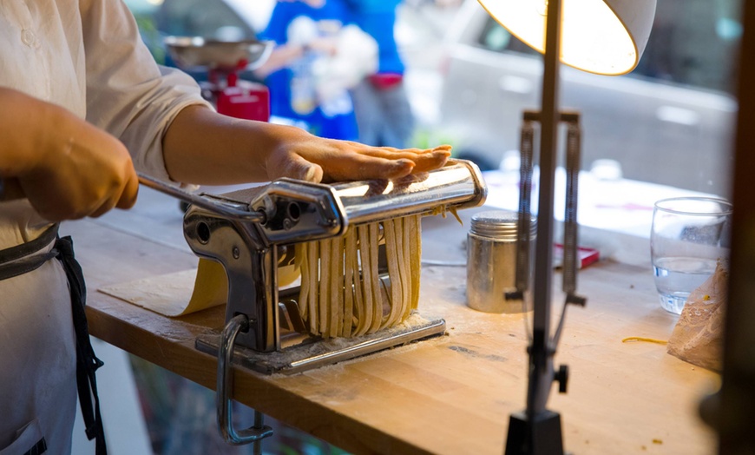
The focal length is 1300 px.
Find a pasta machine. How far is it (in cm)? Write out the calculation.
Position in the image: (270, 248)
Endpoints: (197, 339), (460, 160)
Span in pixels = √((460 - 197)² + (339 - 160)²) = 318 px
Physical span ≈ 28.0 cm
Distance = focal length · physical span / span in pixels = 1300 · 28.0 / 318 = 114.5 cm
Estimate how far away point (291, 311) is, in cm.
118.1
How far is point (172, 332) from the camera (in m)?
1.23
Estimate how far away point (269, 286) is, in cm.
113.1
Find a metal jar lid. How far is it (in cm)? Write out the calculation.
Position in the image: (499, 225)
Endpoints: (471, 224), (536, 226)
Span in pixels = √((536 - 471)² + (226 - 224)²) = 65 px
Physical span ≈ 6.5 cm
Distance = focal length · physical span / span in pixels = 1300 · 6.5 / 65 = 130.0 cm
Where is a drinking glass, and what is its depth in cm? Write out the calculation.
Position in the image: (687, 245)
Endpoints: (665, 309), (704, 197)
Span in pixels = √((704 - 665)² + (309 - 197)²) = 119 px
Physical span ≈ 12.1 cm
Distance = focal length · physical span / span in pixels = 1300 · 12.1 / 119 = 132.2 cm
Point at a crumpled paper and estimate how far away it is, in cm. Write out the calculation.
Position in the image: (703, 322)
Endpoints: (691, 363), (721, 260)
Span in pixels = √((721 - 691)² + (363 - 260)²) = 107 px
Physical span ≈ 9.7 cm
Distance = focal length · physical span / span in pixels = 1300 · 9.7 / 107 = 117.9 cm
